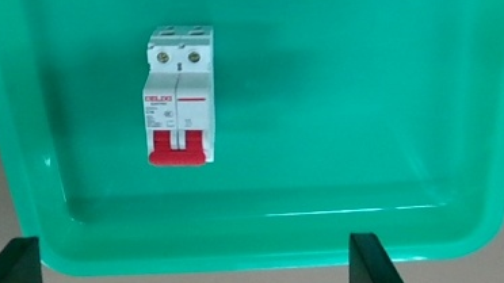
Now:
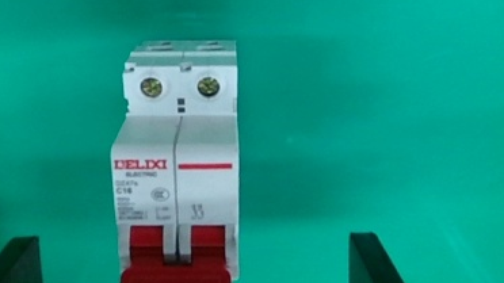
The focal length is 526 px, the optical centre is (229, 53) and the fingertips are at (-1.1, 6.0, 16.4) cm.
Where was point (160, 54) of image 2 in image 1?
[167, 37]
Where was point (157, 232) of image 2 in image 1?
[167, 133]
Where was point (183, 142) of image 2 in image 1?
[180, 87]
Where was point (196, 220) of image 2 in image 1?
[187, 127]
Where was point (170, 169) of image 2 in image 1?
[173, 101]
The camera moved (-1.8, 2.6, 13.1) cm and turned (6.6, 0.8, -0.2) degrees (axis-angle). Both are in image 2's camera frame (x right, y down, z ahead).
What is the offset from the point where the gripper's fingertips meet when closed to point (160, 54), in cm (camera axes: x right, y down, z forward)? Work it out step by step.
In image 1: (167, 37)
Lens distortion: small
Without the rotation = (167, 37) rotated by (-6.6, -0.8, 0.2) degrees = (159, 97)
Disparity in y = 97 − 54 = 43 px
Pixels from centre = 97 − 53 = 44 px
Depth = (focal length × move down − pixels from centre × move ahead) / disparity = (526 × 2.6 − 44 × 13.1) / 43 = (1367.6 − 576.4) / 43 = 791.2 / 43 = 18.4 cm
Right of the camera = (x − centre x) × depth / focal length = (160 − 229) × 18.4 / 526 = -2.4 cm
Down from the camera = (y − centre y) × depth / focal length = (54 − 53) × 18.4 / 526 = 0.0 cm
From the fingertips = (right, down, depth) − fingertips = (-2.4, 0.0, 18.4) − (-1.1, 6.0, 16.4) = (-1.3, -6.0, 2.0) cm
Would closing now pinch that exact spot? no
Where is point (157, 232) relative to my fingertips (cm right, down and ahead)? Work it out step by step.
In image 1: (167, 133)
Lens distortion: small, but the parallax is too slight for a reliable depth
Depth by eye ≈ 15.2 cm
Right of the camera = (x − centre x) × depth / focal length = (157 − 229) × 15.2 / 526 = -2.1 cm
Down from the camera = (y − centre y) × depth / focal length = (232 − 53) × 15.2 / 526 = 5.2 cm
From the fingertips = (right, down, depth) − fingertips = (-2.1, 5.2, 15.2) − (-1.1, 6.0, 16.4) = (-1.0, -0.8, -1.2) cm
Would closing now pinch that exact spot? yes
